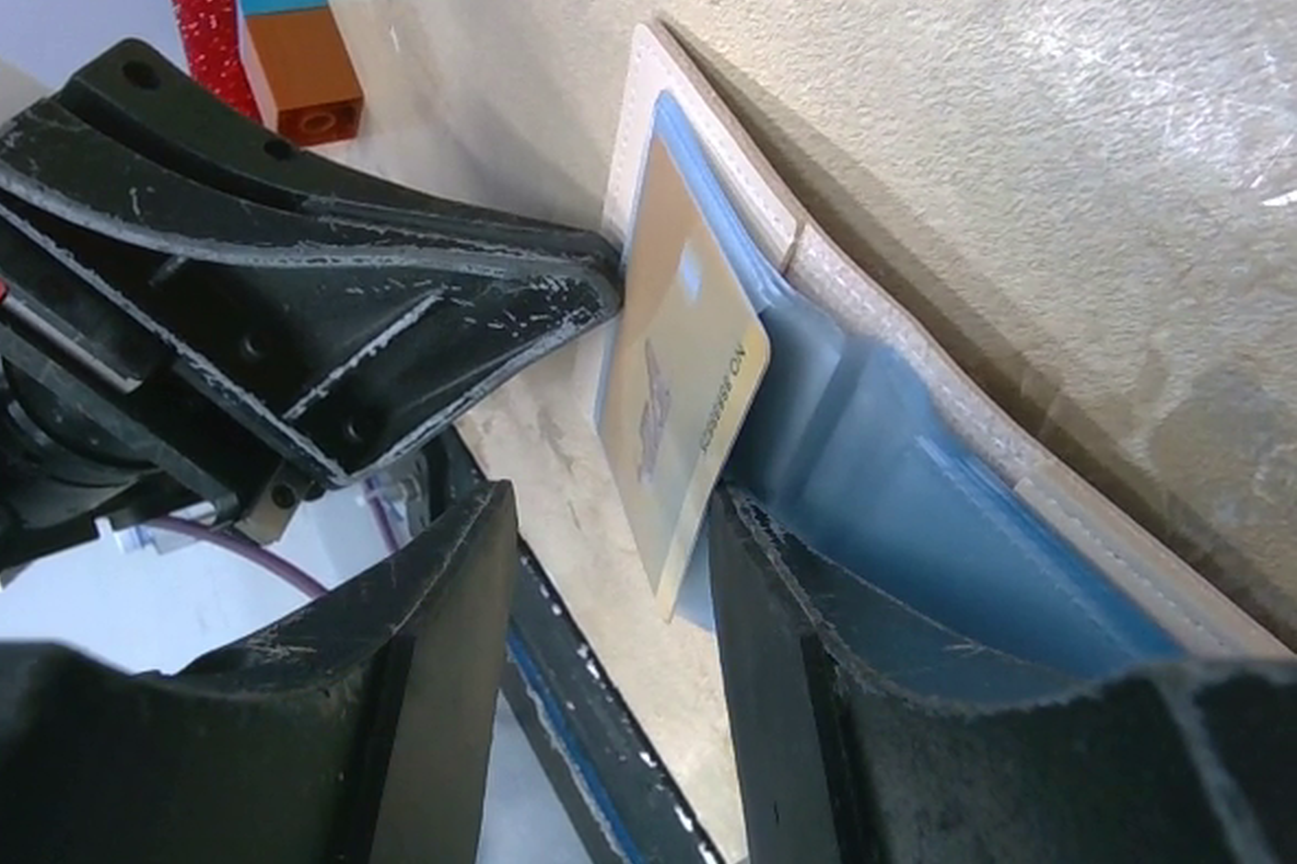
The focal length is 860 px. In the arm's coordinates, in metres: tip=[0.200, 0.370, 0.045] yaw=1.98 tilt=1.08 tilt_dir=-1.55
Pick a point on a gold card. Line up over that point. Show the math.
Gold card: pixel (687, 359)
Spot straight below the gripper: (681, 473)
Error right in the picture ≈ -0.003 m
Error up in the picture ≈ 0.022 m
Picture right, in the arm's axes = (cos(yaw), sin(yaw)) = (cos(1.98), sin(1.98)) = (-0.398, 0.917)
Picture up, in the arm's axes = (-sin(yaw), cos(yaw)) = (-0.917, -0.398)
Move = error right · picture right + error up · picture up = -0.003 · (-0.398, 0.917) + 0.022 · (-0.917, -0.398) = (-0.019, -0.012) m
New position = tip + move = (0.200, 0.370) + (-0.019, -0.012) = (0.181, 0.358) m
Length of the move = √((-0.019)² + (-0.012)²) = 0.022 m
Lined up before the move (within 0.02 m)? 0.022 ≥ 0.02, so no
